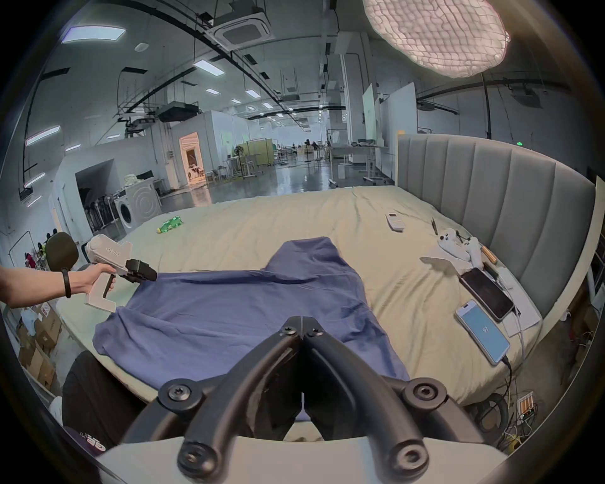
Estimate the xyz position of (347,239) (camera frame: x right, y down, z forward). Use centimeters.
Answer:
(13.8, -0.7, 54.3)

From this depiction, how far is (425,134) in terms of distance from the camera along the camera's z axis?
0.643 metres

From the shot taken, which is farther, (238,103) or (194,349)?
(238,103)

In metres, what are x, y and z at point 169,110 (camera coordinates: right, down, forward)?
(-4.753, -4.728, 4.023)

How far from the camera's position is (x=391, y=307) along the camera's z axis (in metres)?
0.310

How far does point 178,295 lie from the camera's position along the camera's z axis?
382 mm

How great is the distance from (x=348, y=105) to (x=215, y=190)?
4968 millimetres

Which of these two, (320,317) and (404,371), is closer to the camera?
(404,371)

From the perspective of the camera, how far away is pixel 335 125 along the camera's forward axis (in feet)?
20.125

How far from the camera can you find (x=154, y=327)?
28.7cm

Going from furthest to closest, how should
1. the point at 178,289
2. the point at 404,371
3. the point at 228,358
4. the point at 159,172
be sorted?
1. the point at 159,172
2. the point at 178,289
3. the point at 228,358
4. the point at 404,371

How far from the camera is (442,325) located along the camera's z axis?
0.246 meters

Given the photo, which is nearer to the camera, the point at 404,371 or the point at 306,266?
the point at 404,371

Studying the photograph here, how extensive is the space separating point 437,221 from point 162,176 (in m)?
8.635

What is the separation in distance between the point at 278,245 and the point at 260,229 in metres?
0.153

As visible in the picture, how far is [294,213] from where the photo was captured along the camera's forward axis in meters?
0.787

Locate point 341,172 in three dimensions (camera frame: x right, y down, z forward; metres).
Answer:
(0.845, -1.503, 3.637)

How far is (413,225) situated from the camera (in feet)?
1.901

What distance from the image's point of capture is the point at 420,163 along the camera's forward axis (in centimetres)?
72.9

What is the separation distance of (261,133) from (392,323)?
784.7 cm

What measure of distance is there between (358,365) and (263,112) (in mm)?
8317

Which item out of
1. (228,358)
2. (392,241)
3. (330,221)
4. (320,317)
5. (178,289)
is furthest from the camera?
(330,221)

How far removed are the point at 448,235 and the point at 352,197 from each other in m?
0.560
